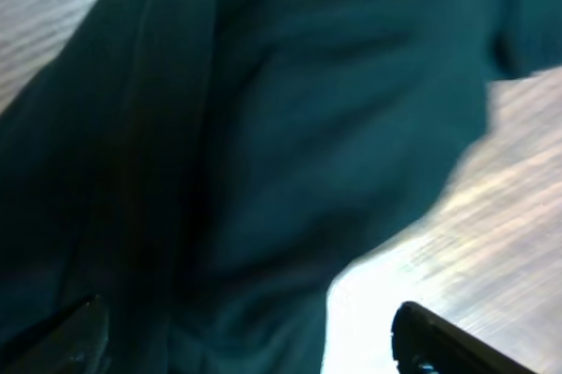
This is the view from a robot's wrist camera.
### How far does the camera sit from the fabric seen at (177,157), in cm?
14.8

### From the wrist camera, does the fabric show up left or right of the gripper?
left

